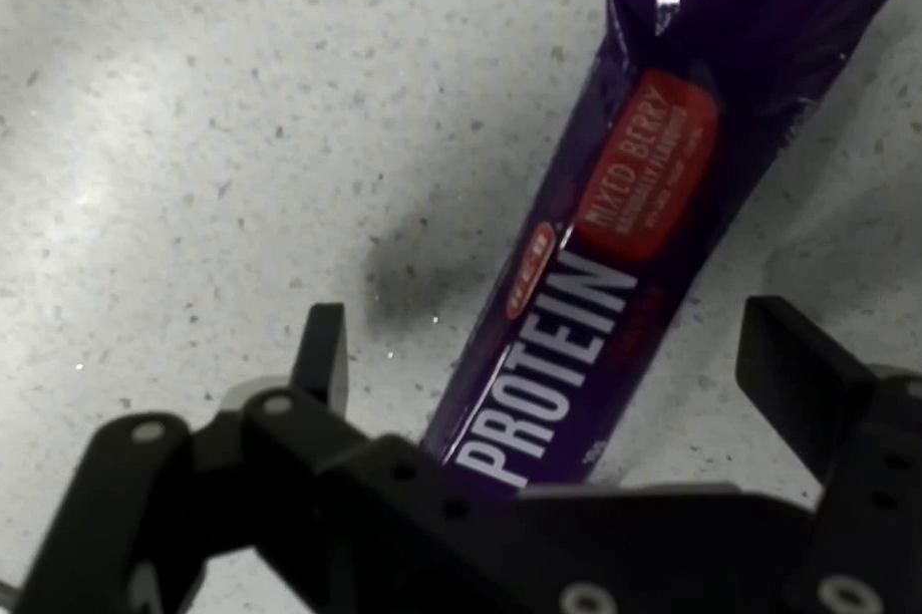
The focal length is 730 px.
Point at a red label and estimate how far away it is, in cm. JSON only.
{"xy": [655, 184], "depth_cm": 14.2}
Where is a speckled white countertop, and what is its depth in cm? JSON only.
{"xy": [56, 91], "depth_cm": 15.9}
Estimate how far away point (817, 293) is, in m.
0.166
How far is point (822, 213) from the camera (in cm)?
16.0
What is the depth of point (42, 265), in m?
0.174
